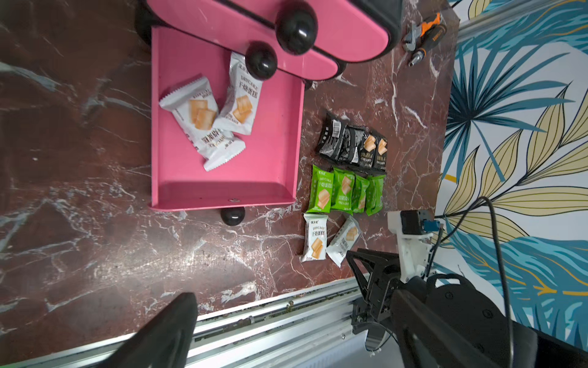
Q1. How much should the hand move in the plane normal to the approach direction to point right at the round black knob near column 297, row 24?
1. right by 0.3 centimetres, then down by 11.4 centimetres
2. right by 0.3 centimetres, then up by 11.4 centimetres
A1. 2

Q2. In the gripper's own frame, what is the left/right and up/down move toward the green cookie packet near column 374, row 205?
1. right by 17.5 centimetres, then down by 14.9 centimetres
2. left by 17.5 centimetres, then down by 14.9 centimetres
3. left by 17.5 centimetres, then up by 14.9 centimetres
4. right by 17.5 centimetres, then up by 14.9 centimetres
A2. 1

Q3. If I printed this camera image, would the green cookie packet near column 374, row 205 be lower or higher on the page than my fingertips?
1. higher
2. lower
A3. 1

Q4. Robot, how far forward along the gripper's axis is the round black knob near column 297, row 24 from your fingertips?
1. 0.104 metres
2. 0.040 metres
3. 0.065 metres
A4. 1

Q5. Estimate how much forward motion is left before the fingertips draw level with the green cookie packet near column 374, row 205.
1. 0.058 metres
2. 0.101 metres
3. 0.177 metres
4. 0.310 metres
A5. 4

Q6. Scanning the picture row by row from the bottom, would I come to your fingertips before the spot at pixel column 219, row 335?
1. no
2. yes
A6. 1

